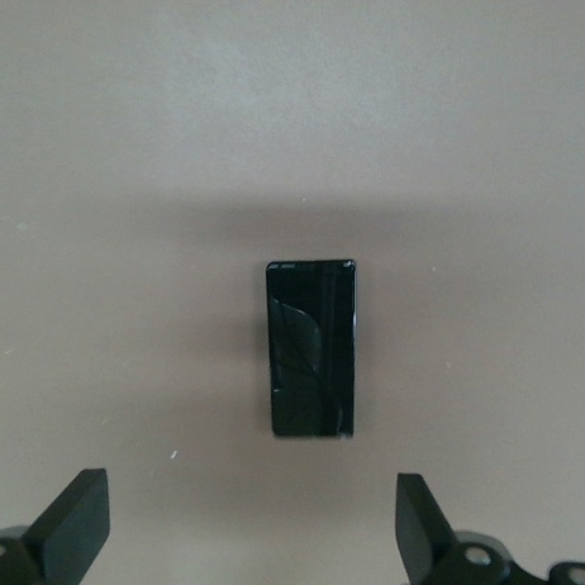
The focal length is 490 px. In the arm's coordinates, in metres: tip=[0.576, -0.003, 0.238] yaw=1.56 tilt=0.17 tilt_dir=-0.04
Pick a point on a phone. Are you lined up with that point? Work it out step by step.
Phone: at (309, 294)
Spot straight below the gripper: (273, 299)
Gap right in the picture ≈ 0.028 m
Gap up in the picture ≈ 0.004 m
Picture right, in the arm's axes = (cos(yaw), sin(yaw)) = (cos(1.56), sin(1.56)) = (0.011, 1.000)
Picture up, in the arm's axes = (-sin(yaw), cos(yaw)) = (-1.000, 0.011)
Move = gap right · picture right + gap up · picture up = 0.028 · (0.011, 1.000) + 0.004 · (-1.000, 0.011) = (-0.004, 0.028) m
New position = tip + move = (0.576, -0.003) + (-0.004, 0.028) = (0.572, 0.025) m
Length of the move = √((-0.004)² + 0.028²) = 0.028 m
Lined up (within 0.02 m)? 0.028 ≥ 0.02, so no
